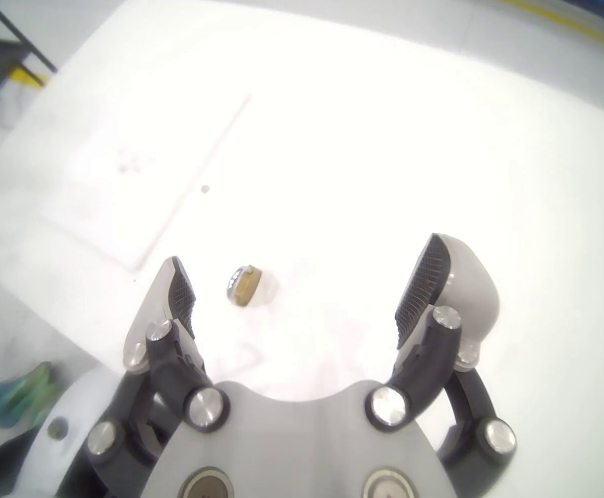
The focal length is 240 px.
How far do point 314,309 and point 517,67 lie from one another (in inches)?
63.93

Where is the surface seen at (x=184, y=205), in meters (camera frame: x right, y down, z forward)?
(-0.154, -0.057, 0.315)

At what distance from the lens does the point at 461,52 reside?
1.102m

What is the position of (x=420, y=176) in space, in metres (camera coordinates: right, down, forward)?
(0.150, -0.092, 0.300)

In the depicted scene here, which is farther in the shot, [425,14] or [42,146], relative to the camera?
[425,14]

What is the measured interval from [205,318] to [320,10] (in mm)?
1702

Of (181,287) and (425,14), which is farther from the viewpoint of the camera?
(425,14)

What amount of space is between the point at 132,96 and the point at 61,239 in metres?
0.243

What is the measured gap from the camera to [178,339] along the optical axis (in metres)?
0.081

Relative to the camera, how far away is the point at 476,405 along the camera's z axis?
7.1 cm

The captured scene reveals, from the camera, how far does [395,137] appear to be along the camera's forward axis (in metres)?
0.317

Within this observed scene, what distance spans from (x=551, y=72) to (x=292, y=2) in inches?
55.56

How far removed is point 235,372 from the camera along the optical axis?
262mm

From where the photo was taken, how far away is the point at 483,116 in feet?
1.034

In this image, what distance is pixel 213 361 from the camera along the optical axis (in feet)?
0.874

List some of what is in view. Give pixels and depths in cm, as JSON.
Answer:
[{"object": "padlock", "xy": [243, 287], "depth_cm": 24.3}]

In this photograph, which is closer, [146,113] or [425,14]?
[146,113]

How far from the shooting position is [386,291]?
0.270 meters
